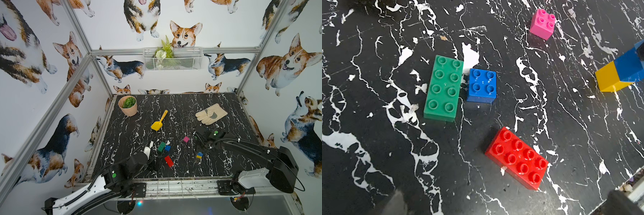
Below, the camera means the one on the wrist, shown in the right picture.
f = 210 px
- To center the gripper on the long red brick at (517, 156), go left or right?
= right
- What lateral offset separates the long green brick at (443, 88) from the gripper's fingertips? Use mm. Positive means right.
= -66
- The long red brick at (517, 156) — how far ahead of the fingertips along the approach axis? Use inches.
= 4.0
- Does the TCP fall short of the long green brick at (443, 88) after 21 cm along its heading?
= no
